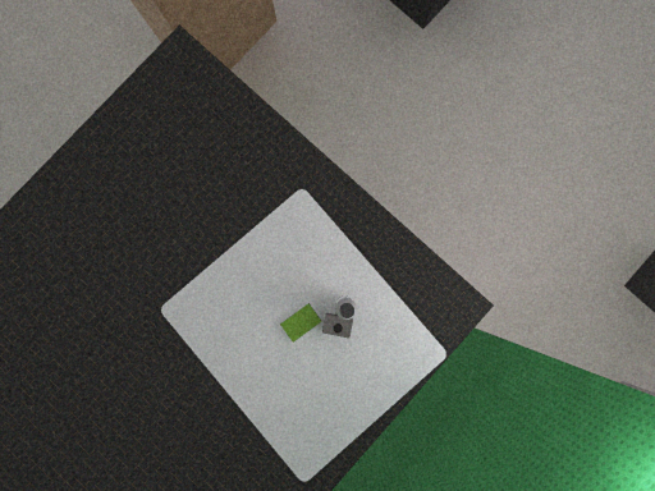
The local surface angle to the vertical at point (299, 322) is 84°.
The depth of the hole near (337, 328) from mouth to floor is 2.8 centimetres.
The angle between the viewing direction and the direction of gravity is 4°.
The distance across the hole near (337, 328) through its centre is 2.1 centimetres.
